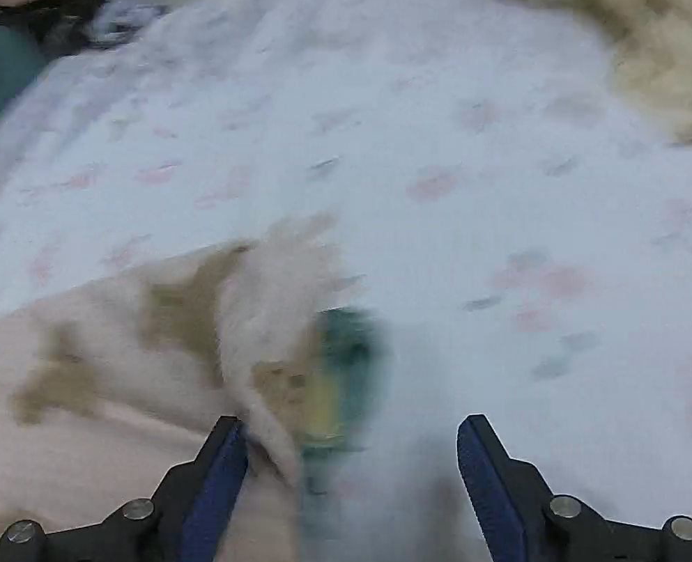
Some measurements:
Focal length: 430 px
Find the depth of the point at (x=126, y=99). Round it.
0.42 meters

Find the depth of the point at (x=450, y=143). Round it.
0.24 meters

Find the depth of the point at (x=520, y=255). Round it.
0.17 meters

